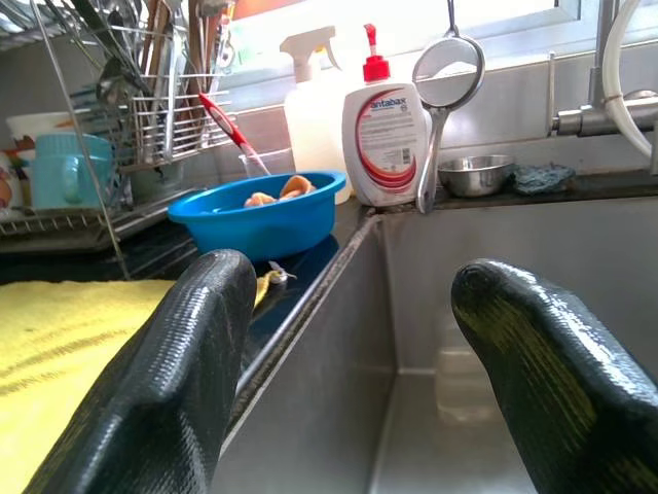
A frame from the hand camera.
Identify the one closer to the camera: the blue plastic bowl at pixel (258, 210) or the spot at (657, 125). blue plastic bowl at pixel (258, 210)
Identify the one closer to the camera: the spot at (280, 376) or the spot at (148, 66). spot at (280, 376)
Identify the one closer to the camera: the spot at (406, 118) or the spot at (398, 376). spot at (406, 118)
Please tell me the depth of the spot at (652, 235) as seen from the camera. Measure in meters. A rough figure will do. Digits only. 0.40
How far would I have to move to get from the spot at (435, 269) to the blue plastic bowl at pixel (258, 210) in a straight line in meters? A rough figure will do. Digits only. 0.25
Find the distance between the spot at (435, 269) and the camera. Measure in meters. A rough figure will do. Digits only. 0.48
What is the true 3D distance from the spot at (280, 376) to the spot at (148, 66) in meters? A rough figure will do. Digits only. 0.35
